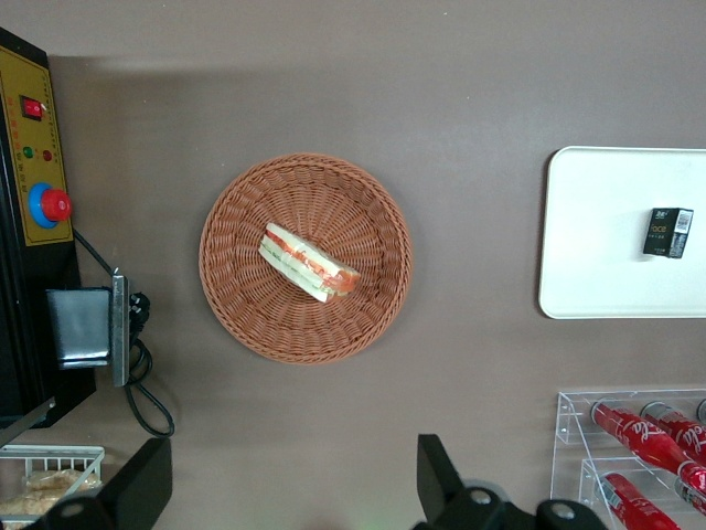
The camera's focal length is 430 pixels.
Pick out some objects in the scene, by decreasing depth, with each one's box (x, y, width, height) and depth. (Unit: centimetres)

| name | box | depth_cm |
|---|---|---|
| clear acrylic bin | [550, 389, 156, 141] | 72.3 |
| clear acrylic bin | [0, 445, 105, 78] | 66.7 |
| white tray | [539, 147, 167, 172] | 65.5 |
| packaged bread | [25, 469, 76, 22] | 63.3 |
| red soda bottle | [640, 402, 66, 63] | 63.0 |
| small black box | [643, 208, 51, 50] | 62.4 |
| brown wicker basket | [200, 153, 213, 211] | 61.8 |
| red soda bottle | [591, 401, 115, 94] | 59.7 |
| red soda bottle | [600, 473, 80, 57] | 56.5 |
| wrapped sandwich | [259, 223, 101, 80] | 52.2 |

